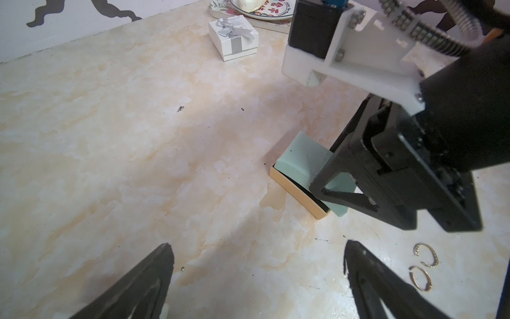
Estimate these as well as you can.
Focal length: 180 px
The mint-green lid at 300,157 sits on which side of the fingers, left or right?
Answer: right
To get the tool pointing straight at the grey bow at 231,33, which way do I go and by how much (cm)? Write numbers in words.
Answer: left by five centimetres; up by twelve centimetres
Question for the scene: gripper goes 60 centimetres ahead in its facing direction — is the grey bow at 231,33 still beyond it?
Answer: no
